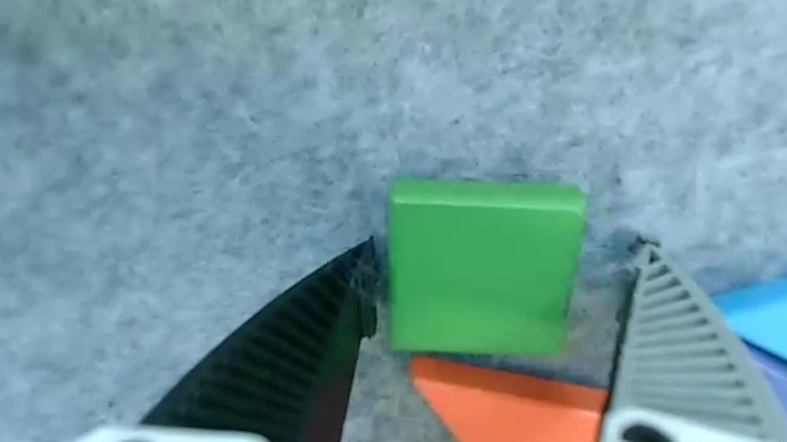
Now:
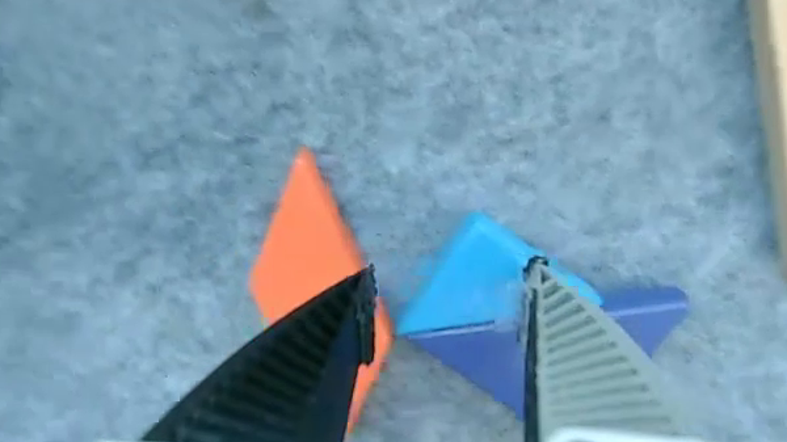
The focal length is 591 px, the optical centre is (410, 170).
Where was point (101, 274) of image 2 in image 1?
out of view
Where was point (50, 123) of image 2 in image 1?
[162, 320]
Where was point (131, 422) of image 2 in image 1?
out of view
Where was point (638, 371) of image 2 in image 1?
on the gripper
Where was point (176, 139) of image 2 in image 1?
hidden
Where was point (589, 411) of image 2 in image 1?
on the gripper
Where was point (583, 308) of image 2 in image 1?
on the gripper
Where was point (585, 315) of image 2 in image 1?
on the gripper
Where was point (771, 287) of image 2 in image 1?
out of view
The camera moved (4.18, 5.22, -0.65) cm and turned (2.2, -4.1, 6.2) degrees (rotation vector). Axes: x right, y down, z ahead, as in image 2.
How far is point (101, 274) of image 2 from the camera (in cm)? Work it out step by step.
Same point in image 1: out of view, so can't triangulate
Depth by eye: about 14.8 cm
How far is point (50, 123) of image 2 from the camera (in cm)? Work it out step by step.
Same point in image 1: (162, 320)
Lens distortion: small
With the camera's turn undone = (162, 320) rotated by (-2.2, 4.1, -6.2) degrees = (226, 364)
Shift in y = 364 - 123 = 241 px
Pixels from centre = 364 - 170 = 194 px
Depth = (focal length * move down - pixels from centre * move ahead) / shift = (591 * 5.22 - 194 * (-0.65)) / 241 = (3085.02 - (-126.1)) / 241 = 3211.12 / 241 = 13.3 cm
